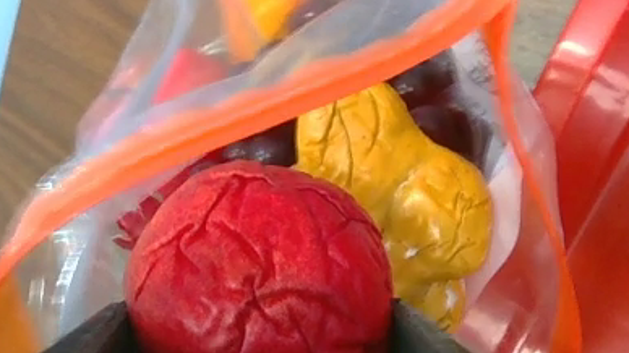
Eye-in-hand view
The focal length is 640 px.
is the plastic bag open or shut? it looks open.
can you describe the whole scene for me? a see-through bag with an orange rim holds several colourful items that look like fake fruit, including a big wrinkled red one and a bumpy yellow one. dark gripper fingers show at the bottom, around the red item. there's a brown wood-look surface on the left and something shiny and red on the right.
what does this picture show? a close-up of a clear plastic bag with an orange edge, holding a wrinkled red round item, a lumpy yellow one and some dark ones.
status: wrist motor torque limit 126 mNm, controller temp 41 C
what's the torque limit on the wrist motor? 126 mNm
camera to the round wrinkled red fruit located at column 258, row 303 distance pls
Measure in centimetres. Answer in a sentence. I'd say 12.2 centimeters.
